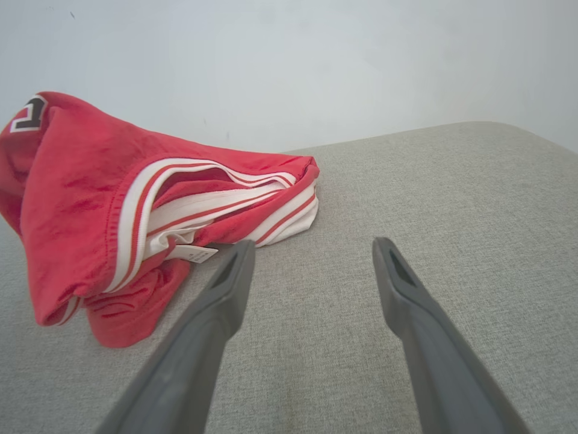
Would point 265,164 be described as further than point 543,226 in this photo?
Yes

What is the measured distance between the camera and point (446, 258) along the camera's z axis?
0.669 ft

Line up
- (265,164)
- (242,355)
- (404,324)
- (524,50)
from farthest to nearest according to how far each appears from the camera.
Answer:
(524,50) → (265,164) → (242,355) → (404,324)

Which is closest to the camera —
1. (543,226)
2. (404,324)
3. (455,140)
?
(404,324)

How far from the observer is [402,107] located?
0.607 metres

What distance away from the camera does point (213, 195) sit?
25.1 cm

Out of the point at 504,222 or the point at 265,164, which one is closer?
the point at 504,222

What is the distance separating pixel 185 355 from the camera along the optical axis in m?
0.068

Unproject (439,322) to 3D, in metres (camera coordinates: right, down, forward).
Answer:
(0.038, 0.026, 0.068)

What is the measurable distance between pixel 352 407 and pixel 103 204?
0.612ft

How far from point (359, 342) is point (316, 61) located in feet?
1.806

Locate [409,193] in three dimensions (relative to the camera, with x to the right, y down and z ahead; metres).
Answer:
(0.119, -0.023, 0.280)

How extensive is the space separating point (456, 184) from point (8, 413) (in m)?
0.391

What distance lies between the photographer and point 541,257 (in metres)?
0.186

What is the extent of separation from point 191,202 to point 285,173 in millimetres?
88

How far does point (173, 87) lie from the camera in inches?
24.01

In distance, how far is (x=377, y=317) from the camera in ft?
0.589

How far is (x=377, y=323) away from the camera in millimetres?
176

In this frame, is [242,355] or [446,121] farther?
[446,121]

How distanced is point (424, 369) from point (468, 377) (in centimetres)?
1.0

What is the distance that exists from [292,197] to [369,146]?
0.219 m

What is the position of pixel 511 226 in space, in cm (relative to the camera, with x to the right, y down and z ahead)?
(18.0, 0.7, 21.7)

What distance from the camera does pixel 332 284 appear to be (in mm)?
208
